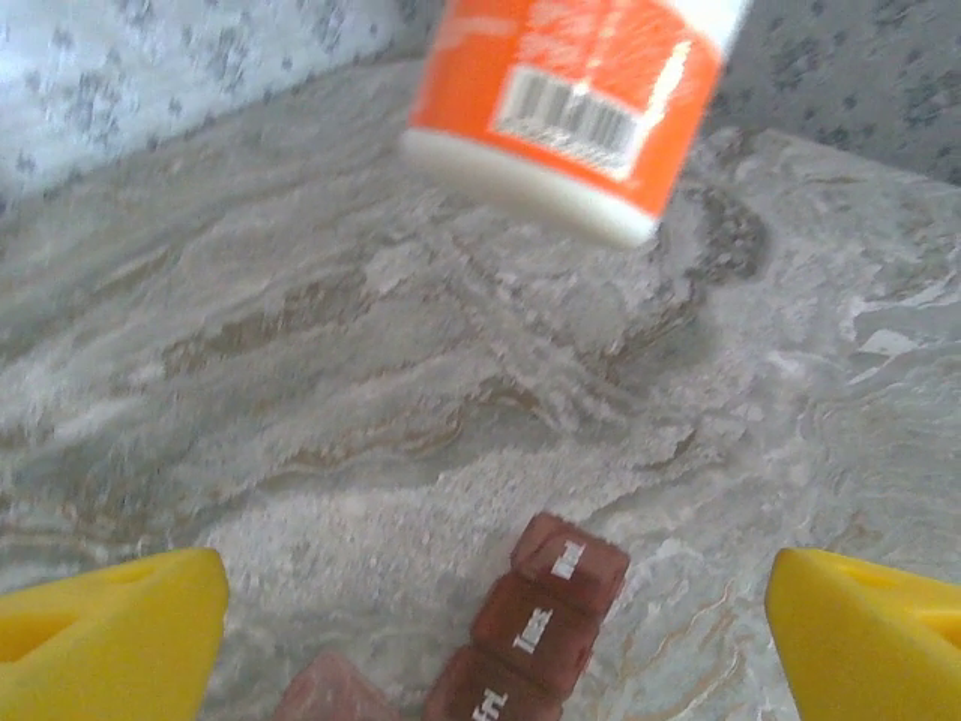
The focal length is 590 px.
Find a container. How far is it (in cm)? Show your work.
Location: (548, 616)
Opposite edges: (479, 612), (584, 668)
Size in the image = √((584 - 479)² + (668 - 612)²) = 119 px
Physical size ≈ 3.9 cm
Distance from the camera = focal length · physical size / size in the image = 590 · 3.9 / 119 = 19.3 cm
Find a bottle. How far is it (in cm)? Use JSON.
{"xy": [578, 107], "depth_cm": 7.6}
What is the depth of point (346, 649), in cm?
21.3
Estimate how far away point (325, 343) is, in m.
0.317
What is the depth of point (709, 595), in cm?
23.1
